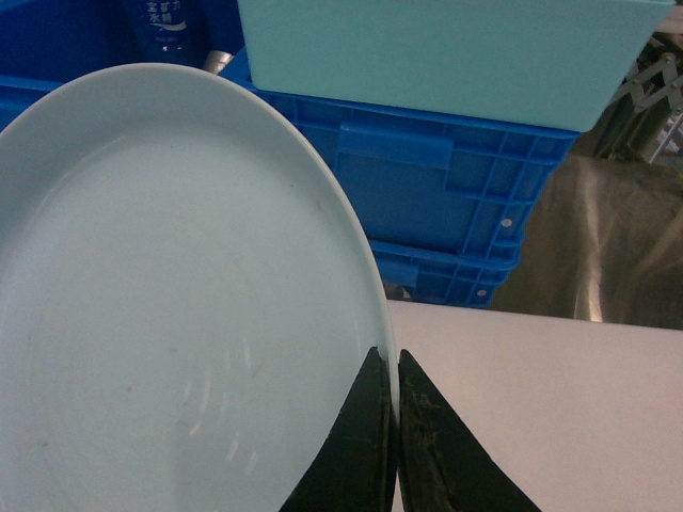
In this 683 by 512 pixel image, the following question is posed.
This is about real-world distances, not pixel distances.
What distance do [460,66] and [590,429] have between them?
346 millimetres

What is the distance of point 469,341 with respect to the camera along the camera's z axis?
455 mm

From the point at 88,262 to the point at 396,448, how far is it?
0.12 meters

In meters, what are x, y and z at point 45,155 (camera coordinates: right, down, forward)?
(-0.101, -0.037, 0.140)

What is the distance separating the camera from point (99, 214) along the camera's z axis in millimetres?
145

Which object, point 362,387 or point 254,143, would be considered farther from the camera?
point 254,143

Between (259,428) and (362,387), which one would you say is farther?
(259,428)

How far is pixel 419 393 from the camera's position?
81 millimetres

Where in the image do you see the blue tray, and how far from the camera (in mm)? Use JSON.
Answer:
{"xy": [400, 187], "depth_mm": 423}

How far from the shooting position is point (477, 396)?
415 millimetres

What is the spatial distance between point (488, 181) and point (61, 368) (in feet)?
1.19

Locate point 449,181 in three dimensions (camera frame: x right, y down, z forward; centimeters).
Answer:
(9.6, -8.1, 41.1)

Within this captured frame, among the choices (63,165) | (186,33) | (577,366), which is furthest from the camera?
(186,33)

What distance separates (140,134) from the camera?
13.8 centimetres

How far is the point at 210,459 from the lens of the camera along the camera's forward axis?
120 millimetres

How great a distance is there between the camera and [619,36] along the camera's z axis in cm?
30.2

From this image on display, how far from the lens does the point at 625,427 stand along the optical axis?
40.1 centimetres

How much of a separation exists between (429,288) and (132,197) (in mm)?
410
